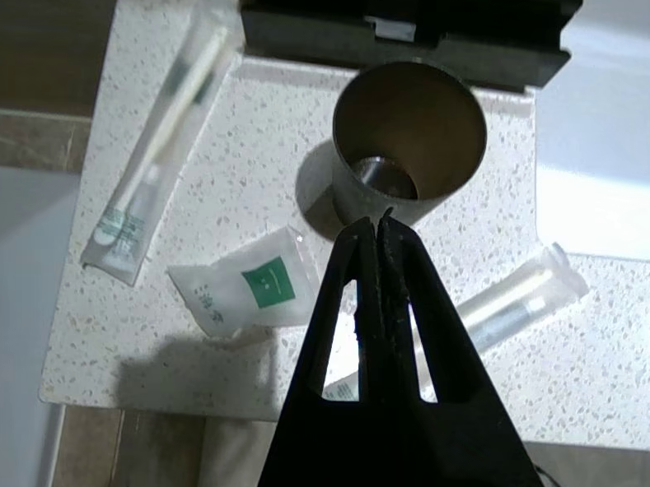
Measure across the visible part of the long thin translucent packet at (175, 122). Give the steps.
Real size ≈ 20.6 cm
Edge pixels: (107, 273), (228, 7)
Size in pixels = √((228 - 107)² + (273 - 7)²) = 292 px
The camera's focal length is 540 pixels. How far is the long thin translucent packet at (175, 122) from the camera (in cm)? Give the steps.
Distance = focal length · real size / size in pixels = 540 · 20.6 / 292 = 38.1 cm
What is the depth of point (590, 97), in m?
0.557
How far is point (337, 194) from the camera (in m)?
0.326
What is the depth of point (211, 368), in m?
0.340
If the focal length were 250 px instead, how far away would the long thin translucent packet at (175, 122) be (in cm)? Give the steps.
Distance = focal length · real size / size in pixels = 250 · 20.6 / 292 = 17.6 cm
